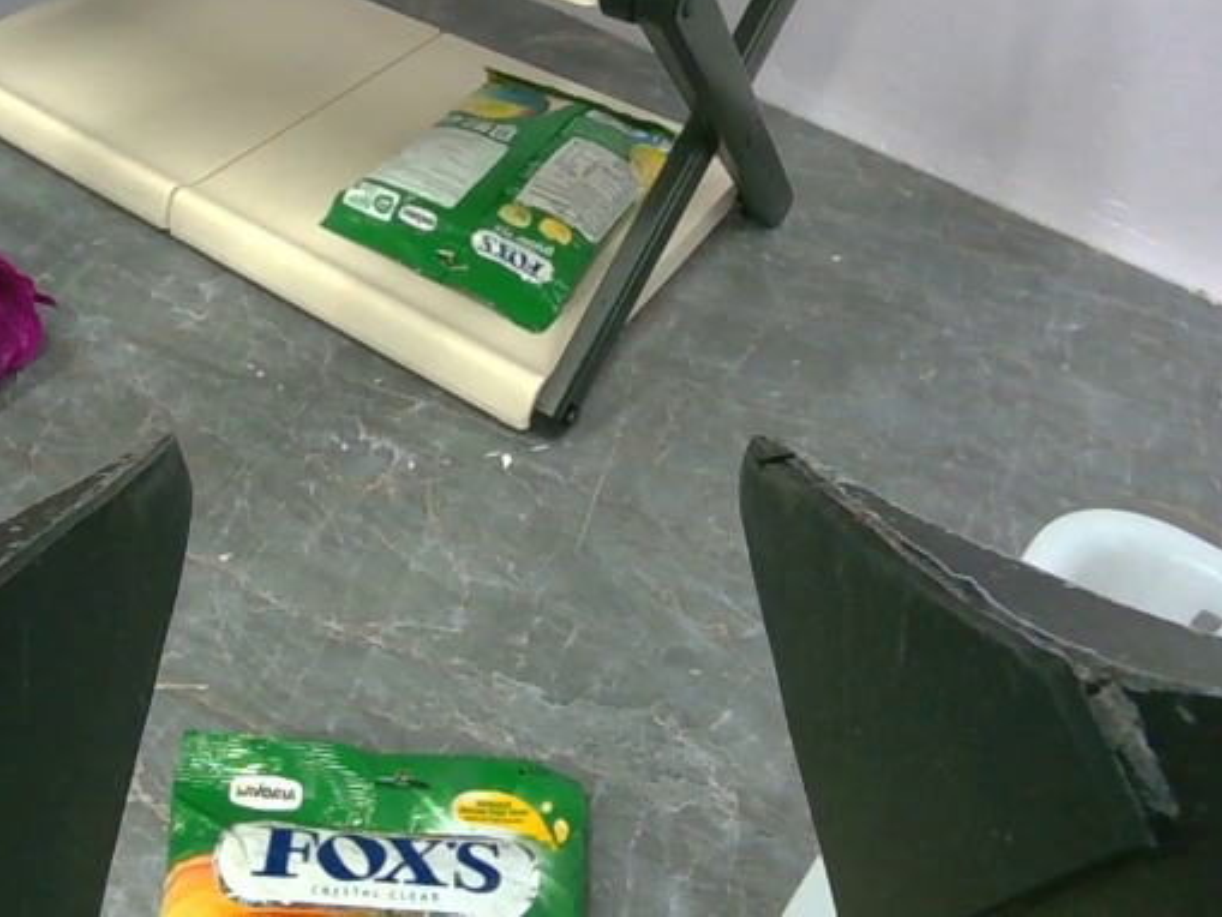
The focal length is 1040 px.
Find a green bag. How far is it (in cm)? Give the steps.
Location: (339, 831)
Edges: (171, 824), (586, 824)
Size in pixels = 586 − 171 = 415 px
Real size ≈ 13.4 cm
Depth = focal length × real size ÷ size in pixels = 1040 × 13.4 ÷ 415 = 33.6 cm
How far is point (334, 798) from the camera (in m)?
0.335
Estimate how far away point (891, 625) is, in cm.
9.6
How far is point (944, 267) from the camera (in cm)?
58.6
